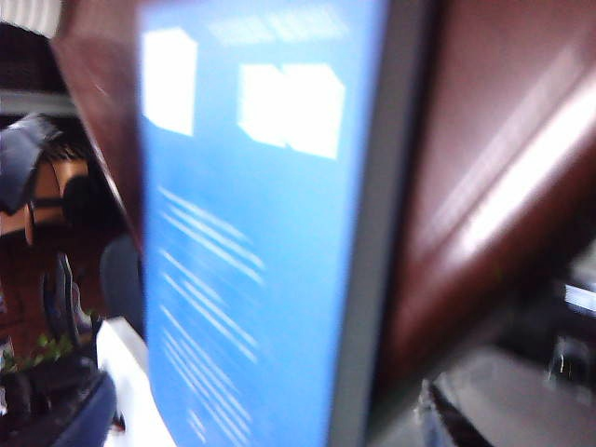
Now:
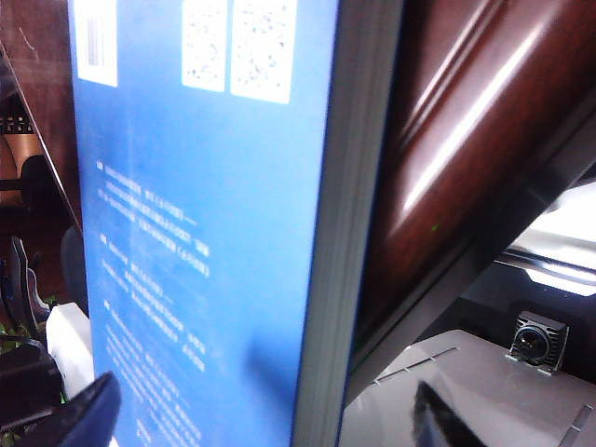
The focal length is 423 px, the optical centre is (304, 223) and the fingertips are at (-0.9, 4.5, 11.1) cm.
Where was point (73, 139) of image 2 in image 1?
[134, 168]
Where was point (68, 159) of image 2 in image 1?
[129, 185]
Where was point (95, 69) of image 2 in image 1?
[170, 120]
